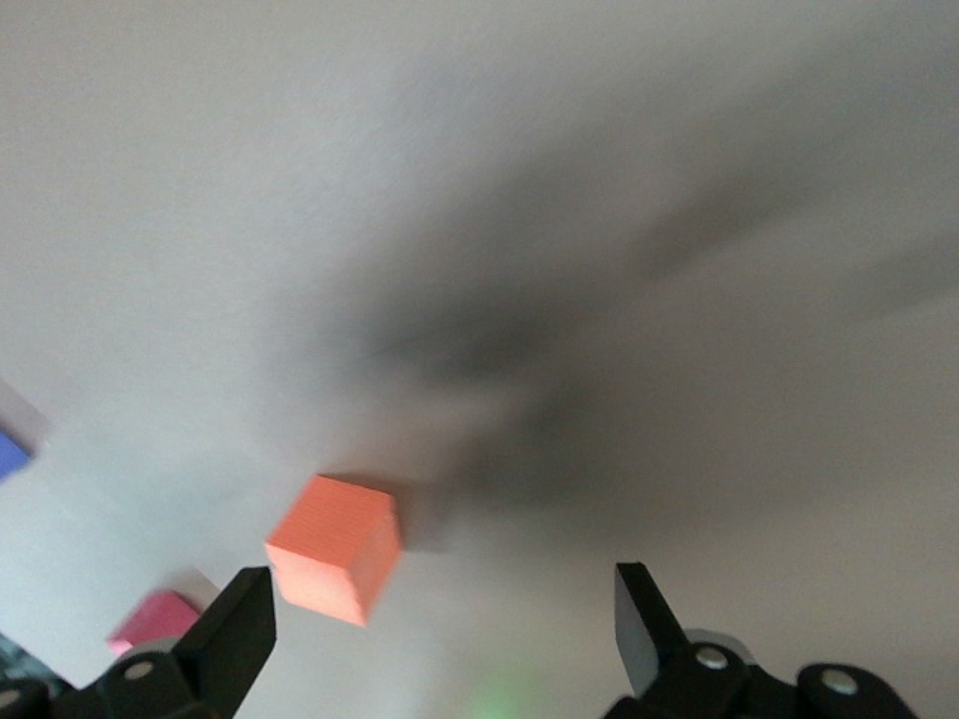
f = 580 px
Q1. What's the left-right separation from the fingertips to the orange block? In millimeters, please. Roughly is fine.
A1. 79 millimetres left

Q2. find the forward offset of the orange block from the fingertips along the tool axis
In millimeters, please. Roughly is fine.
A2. 187 millimetres

